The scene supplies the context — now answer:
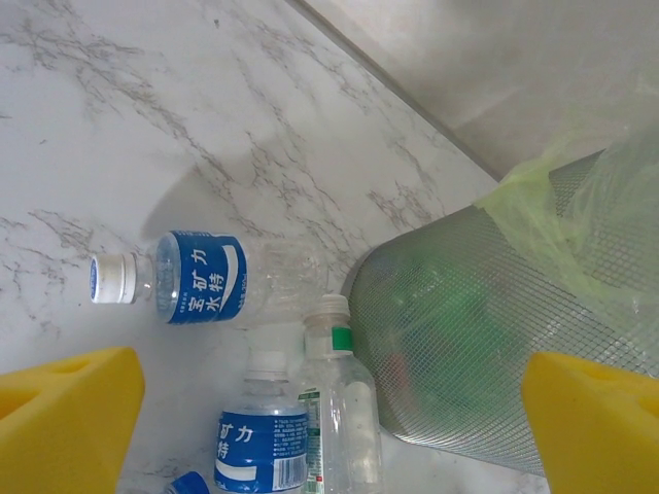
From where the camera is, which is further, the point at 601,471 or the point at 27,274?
the point at 27,274

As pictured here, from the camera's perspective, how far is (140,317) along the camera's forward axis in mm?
284

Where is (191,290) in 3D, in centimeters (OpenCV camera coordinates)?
(-8.5, 2.8, 24.8)

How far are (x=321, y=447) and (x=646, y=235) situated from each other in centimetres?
23.7

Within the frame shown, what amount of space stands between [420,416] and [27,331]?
0.283 meters

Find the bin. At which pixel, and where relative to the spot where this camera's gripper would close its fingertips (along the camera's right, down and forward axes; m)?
(494,341), offset (0.103, 0.030, 0.155)

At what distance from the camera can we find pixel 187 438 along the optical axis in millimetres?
285

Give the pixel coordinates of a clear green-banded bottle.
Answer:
(341, 411)

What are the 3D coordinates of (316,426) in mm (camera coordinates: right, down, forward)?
(-8, 132, 293)

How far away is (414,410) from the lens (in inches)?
12.74

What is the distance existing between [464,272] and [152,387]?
0.232 metres

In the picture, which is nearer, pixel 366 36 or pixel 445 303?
pixel 445 303

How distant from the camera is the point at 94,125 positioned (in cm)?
29.5

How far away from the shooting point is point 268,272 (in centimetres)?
35.6

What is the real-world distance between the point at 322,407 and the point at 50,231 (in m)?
0.225

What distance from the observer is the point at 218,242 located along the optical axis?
272mm

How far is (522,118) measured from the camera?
57.8cm

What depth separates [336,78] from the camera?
18.49 inches

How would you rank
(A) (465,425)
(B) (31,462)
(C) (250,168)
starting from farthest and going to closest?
(C) (250,168), (A) (465,425), (B) (31,462)
